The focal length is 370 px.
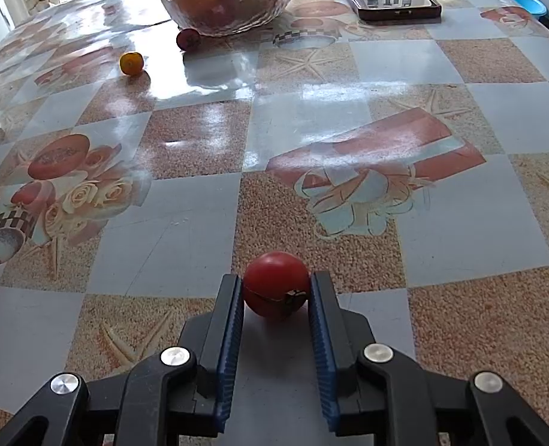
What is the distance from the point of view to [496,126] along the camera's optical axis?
0.546ft

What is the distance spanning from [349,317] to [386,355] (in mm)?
20

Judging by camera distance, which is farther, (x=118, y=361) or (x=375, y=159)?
(x=375, y=159)

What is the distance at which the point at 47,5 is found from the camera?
125.5cm

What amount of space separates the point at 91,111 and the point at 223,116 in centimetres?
11.2

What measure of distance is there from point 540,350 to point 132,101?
27.0 cm

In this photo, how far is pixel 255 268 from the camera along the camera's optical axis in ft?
0.389

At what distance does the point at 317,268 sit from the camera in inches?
5.41

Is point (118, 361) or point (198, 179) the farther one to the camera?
point (198, 179)

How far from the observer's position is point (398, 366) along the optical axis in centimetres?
7.4

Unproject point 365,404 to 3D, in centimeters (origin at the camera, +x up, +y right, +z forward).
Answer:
(-3.9, 1.9, 7.0)

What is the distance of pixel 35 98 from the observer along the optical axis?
11.06 inches

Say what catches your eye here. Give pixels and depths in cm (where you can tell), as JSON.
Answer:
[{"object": "red tomato", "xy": [276, 284], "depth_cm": 11.5}, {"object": "glass bowl", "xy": [234, 6]}, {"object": "small orange fruit", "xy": [132, 63], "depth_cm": 25.1}]

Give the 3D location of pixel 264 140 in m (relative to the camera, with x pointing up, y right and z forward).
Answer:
(0.042, -0.005, 0.185)

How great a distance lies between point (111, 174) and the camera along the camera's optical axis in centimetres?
19.0

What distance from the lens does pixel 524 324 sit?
0.108 m

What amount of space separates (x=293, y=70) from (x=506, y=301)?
183 mm

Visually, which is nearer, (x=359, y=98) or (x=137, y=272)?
(x=137, y=272)
